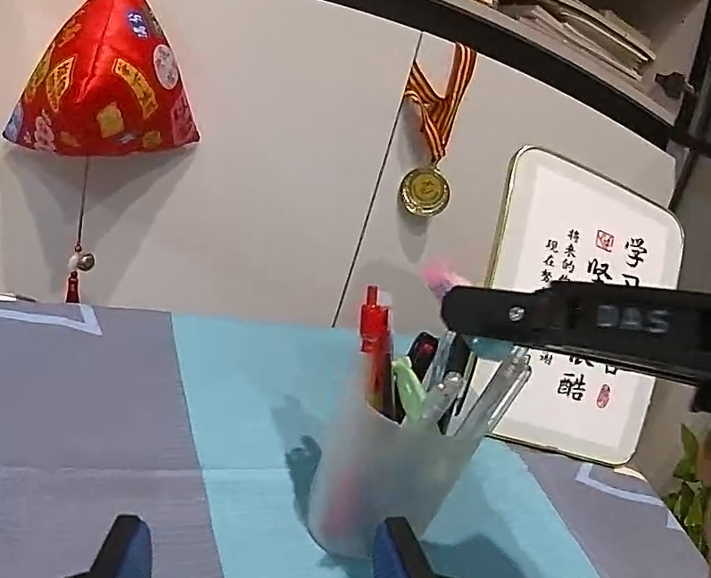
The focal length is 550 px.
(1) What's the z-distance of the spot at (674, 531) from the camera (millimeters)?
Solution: 386mm
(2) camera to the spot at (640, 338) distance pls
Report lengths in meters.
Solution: 0.123m
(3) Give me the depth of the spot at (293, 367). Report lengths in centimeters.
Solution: 42.8cm
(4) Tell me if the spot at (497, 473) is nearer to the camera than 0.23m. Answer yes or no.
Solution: no
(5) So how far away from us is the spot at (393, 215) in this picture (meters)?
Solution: 0.710m
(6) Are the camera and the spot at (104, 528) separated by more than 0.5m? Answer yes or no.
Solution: no
